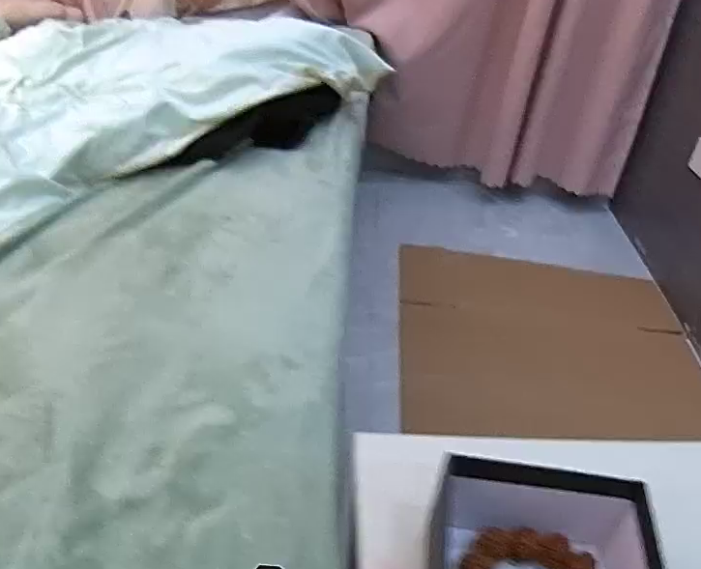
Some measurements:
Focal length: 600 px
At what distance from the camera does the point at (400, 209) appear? Roughly 1.57 m.
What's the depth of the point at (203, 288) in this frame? Roughly 0.46 m.
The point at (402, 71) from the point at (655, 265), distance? Roughly 0.83 m.
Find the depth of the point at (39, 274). Roughly 0.46 m.
